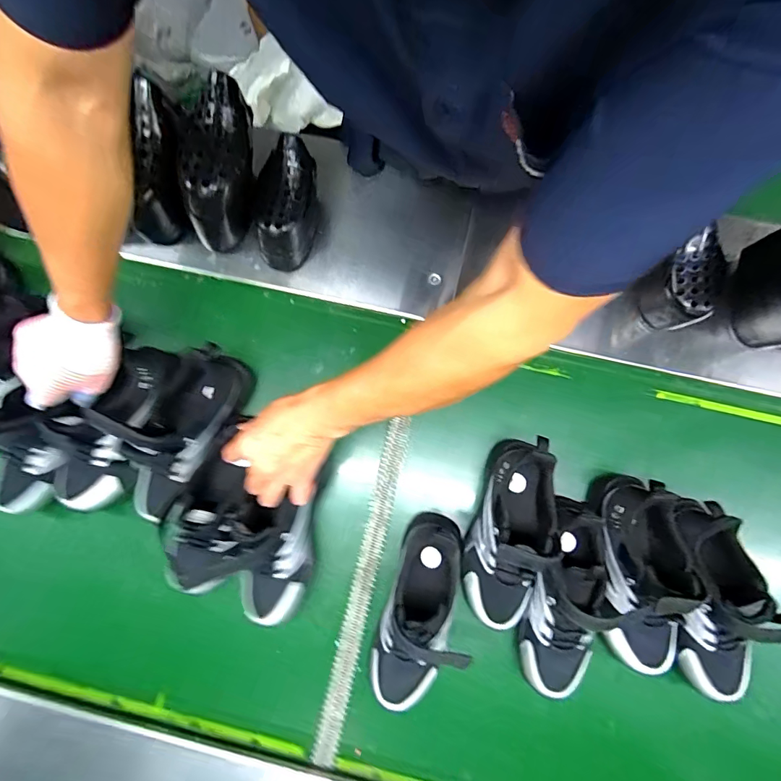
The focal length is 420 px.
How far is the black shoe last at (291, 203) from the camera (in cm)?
54.7
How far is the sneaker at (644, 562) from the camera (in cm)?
47.9
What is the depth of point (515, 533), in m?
0.45
